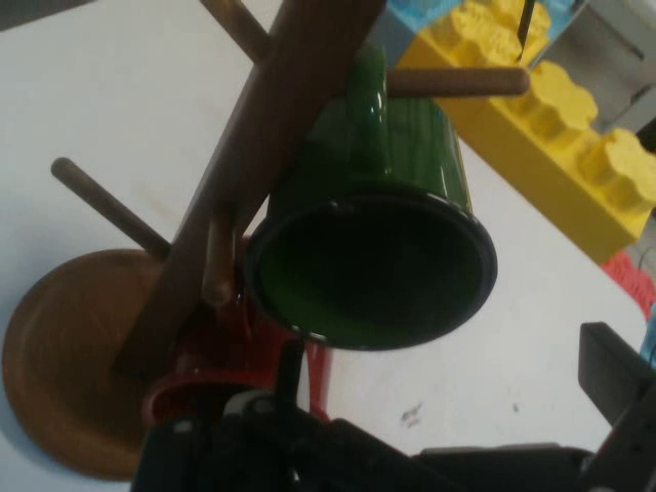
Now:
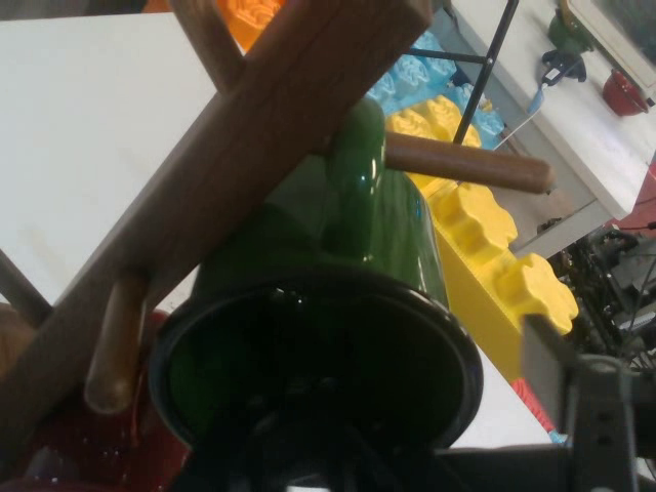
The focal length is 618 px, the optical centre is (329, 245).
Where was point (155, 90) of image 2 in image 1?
[218, 39]
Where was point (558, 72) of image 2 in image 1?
out of view
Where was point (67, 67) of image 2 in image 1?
[139, 34]
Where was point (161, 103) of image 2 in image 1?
[226, 50]
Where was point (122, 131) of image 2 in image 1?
[197, 85]
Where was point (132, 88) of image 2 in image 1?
[198, 42]
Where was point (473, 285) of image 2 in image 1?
[555, 171]
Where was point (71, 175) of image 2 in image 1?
[162, 133]
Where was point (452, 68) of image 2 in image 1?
out of view
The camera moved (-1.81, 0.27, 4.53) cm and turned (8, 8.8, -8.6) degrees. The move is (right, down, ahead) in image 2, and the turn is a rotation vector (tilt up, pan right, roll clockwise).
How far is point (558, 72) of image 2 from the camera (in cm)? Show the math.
Same point in image 1: out of view, so can't triangulate
Depth by eye ~ 119.2 cm
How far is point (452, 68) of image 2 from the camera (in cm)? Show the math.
Same point in image 1: out of view, so can't triangulate
Depth by eye ~ 105.7 cm
